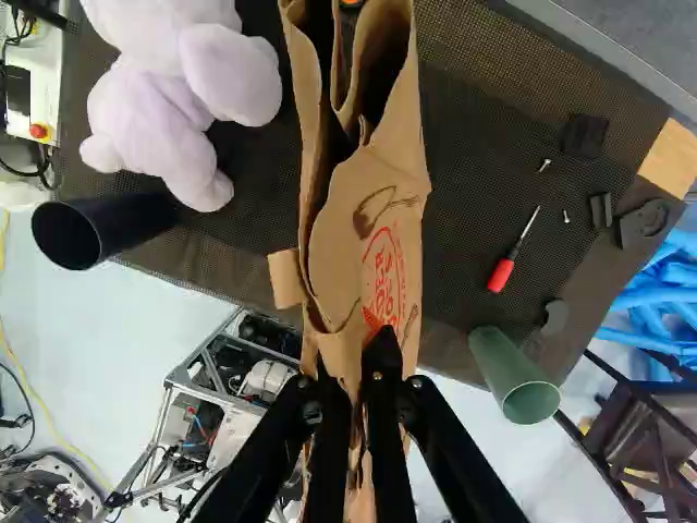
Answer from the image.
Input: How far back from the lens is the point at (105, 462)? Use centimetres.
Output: Approximately 153.9 centimetres.
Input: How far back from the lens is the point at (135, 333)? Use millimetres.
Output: Depth: 1269 millimetres.
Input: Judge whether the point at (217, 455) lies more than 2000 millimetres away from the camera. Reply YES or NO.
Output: NO
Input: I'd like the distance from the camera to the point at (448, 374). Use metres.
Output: The depth is 0.577 metres.
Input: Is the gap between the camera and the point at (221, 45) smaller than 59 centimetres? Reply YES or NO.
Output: YES
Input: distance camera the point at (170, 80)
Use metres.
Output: Maybe 0.284 metres.
